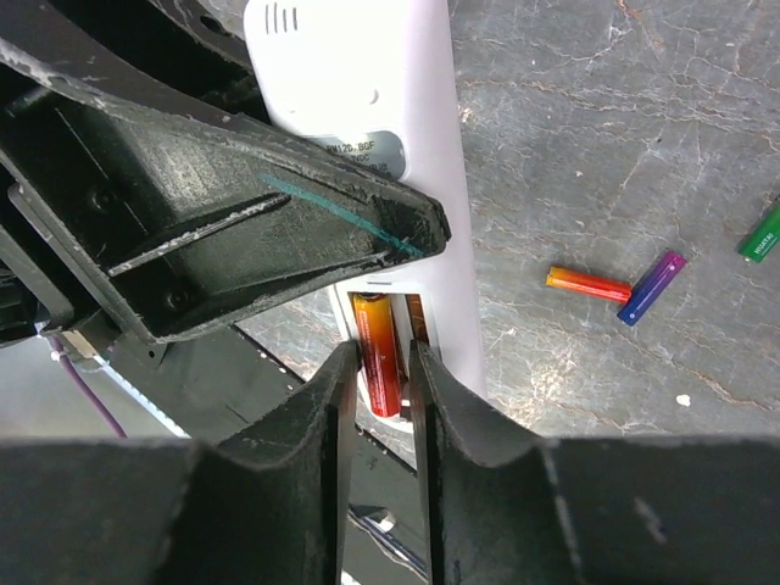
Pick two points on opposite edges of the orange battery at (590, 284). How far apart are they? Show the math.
True span ≈ 4.3 cm
Edges: (547, 275), (630, 294)
Span in the image = √((630 - 547)² + (294 - 275)²) = 85 px
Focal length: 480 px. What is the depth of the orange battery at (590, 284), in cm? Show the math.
Distance = focal length · true span / span in the image = 480 · 4.3 / 85 = 24.3 cm
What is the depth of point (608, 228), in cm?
25.3
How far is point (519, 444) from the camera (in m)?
0.073
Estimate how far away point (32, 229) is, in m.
0.115
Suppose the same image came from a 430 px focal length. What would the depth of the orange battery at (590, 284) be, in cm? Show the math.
Distance = focal length · true span / span in the image = 430 · 4.3 / 85 = 21.8 cm
